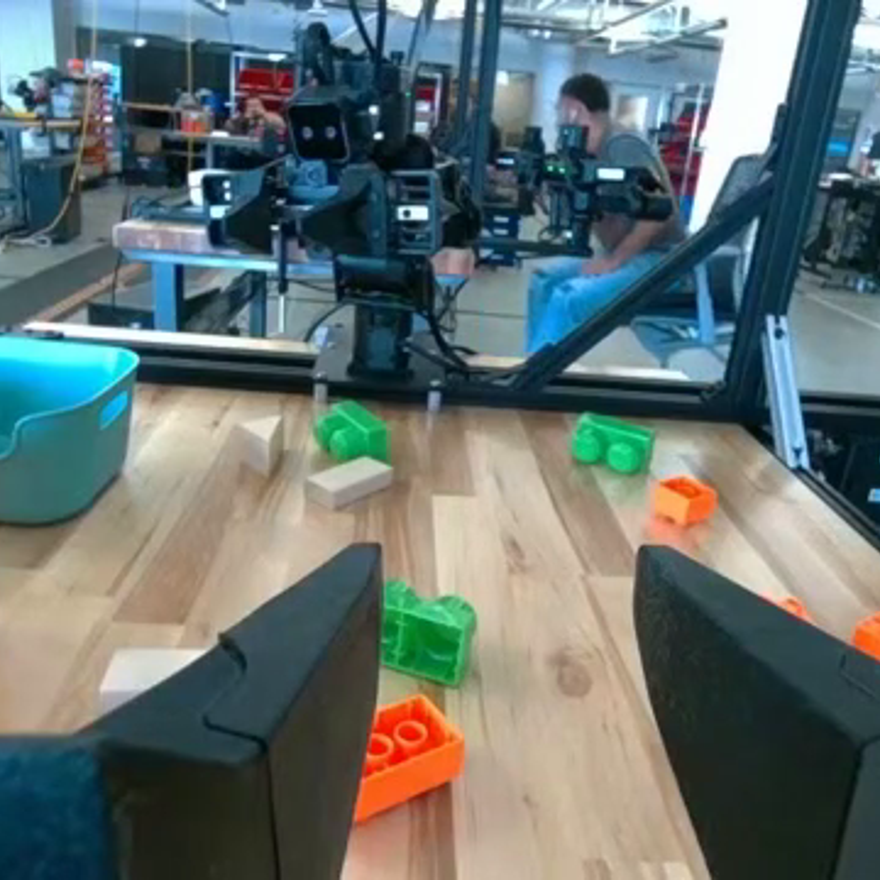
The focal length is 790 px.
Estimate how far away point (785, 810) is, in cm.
7.0
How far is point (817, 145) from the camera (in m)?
0.676
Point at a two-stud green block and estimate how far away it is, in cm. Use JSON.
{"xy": [350, 429], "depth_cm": 61.1}
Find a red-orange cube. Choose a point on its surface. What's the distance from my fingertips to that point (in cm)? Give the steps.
Where the fingertips would meet: pixel (524, 585), depth ≈ 11.0 cm
Red-orange cube: pixel (685, 499), depth ≈ 55.6 cm
Forward = object depth − fingertip depth = 55.6 − 11.0 = 44.6 cm
Right of the fingertips ≈ 15.5 cm
Down from the fingertips ≈ 1.8 cm
Total distance = √(forward² + right² + down²) = √(44.6² + 15.5² + 1.8²) = 47.3 cm
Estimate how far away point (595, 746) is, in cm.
35.0
